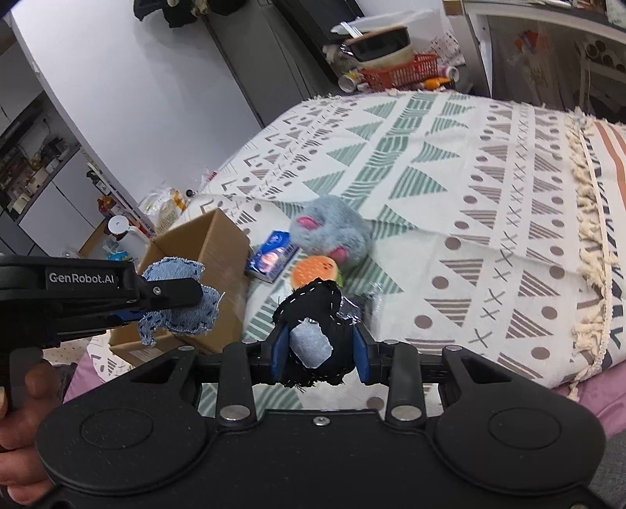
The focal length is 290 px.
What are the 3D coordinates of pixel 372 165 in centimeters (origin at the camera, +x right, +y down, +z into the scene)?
(8.4, -15.0, 45.4)

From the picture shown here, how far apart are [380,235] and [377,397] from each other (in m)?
0.19

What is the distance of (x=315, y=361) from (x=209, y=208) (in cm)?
52.6

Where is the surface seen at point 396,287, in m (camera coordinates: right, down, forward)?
(0.080, 0.031, 0.302)

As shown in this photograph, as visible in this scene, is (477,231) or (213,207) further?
(213,207)

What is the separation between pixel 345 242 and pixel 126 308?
22.0cm

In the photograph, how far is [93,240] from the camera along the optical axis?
77.82 inches

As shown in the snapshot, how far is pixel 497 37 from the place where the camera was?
58.8cm

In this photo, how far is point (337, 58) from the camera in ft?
2.44

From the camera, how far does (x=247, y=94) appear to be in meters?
1.57

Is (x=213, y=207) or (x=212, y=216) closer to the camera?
(x=212, y=216)

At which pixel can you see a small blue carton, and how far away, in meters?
(272, 257), 0.380 meters

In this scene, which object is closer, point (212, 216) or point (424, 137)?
point (212, 216)

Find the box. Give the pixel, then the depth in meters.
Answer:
[211,250], 0.333 meters

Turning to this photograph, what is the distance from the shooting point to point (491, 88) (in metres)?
0.69

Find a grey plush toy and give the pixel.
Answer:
[332, 230]

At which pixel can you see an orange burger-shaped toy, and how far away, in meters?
(317, 269), 0.285 meters

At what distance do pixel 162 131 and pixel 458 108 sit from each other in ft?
4.58

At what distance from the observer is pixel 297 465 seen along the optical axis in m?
0.04

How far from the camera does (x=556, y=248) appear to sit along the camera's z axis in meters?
0.25

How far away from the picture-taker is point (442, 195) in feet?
1.15
